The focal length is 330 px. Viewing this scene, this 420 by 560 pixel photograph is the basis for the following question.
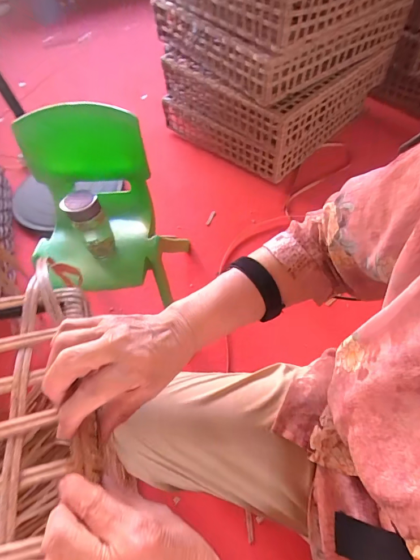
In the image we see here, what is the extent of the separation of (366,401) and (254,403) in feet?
0.65

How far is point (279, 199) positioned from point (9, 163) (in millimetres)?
1247

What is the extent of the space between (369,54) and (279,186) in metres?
0.67

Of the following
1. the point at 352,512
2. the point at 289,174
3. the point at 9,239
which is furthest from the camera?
the point at 289,174

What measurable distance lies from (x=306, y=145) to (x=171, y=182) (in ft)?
1.98

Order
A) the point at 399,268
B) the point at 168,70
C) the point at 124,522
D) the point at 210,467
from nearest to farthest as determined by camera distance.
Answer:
the point at 124,522 → the point at 399,268 → the point at 210,467 → the point at 168,70

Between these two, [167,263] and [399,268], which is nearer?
[399,268]

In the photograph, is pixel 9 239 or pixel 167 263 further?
pixel 9 239

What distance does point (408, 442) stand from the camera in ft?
0.73

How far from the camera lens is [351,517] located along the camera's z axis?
0.30 m

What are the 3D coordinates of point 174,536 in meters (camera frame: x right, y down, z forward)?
(-0.024, 0.170, 0.218)

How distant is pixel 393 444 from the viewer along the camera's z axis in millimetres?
231

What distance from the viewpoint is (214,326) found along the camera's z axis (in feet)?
1.13

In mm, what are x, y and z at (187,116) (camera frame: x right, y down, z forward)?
(-114, -817, 1704)

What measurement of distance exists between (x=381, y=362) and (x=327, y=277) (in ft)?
0.48

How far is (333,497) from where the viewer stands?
0.32m

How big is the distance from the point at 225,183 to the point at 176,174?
20.9cm

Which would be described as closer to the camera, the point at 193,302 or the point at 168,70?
the point at 193,302

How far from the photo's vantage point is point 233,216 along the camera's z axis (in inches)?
51.81

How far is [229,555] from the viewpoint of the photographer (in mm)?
703

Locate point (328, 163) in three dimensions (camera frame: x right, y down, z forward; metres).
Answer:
(0.572, -0.559, 1.618)

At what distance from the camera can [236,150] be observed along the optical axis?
1507mm

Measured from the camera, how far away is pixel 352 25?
1.25 m
